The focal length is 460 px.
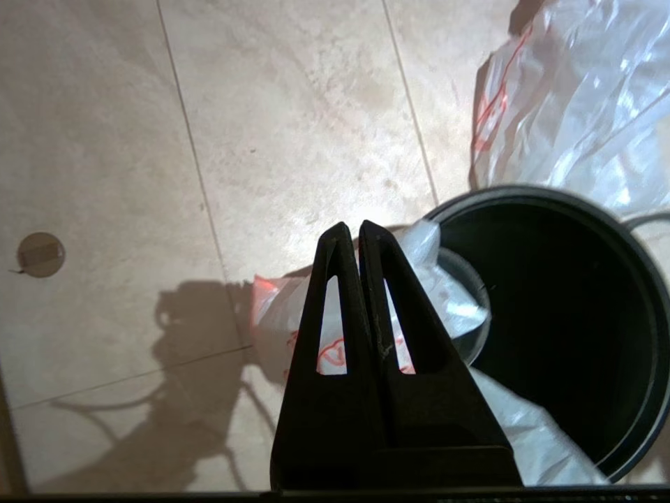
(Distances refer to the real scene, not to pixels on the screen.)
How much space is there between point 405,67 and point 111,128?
1.314 feet

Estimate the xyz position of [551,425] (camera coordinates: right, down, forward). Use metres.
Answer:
(0.186, 0.151, 0.399)

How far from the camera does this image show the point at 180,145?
588 millimetres

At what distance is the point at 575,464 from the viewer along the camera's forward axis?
0.368m

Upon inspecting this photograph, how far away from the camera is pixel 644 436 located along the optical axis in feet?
1.207

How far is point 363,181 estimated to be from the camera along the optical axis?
0.622 m

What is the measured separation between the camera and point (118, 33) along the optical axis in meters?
0.580

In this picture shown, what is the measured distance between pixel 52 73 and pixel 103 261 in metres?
0.249

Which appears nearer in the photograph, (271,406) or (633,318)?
(633,318)

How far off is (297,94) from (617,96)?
371mm

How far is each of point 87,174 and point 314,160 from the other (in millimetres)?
293

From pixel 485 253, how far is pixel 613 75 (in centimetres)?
22.2

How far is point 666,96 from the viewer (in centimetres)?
48.6

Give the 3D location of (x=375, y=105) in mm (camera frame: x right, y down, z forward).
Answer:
(52, -198, 627)

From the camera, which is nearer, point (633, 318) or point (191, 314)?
point (633, 318)

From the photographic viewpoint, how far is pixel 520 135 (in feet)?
1.808

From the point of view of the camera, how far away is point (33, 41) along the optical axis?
0.563m

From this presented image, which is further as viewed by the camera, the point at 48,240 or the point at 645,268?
the point at 48,240

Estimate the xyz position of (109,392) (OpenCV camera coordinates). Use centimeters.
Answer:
(-29.4, 18.4, 57.3)

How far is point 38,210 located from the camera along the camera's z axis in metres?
0.559
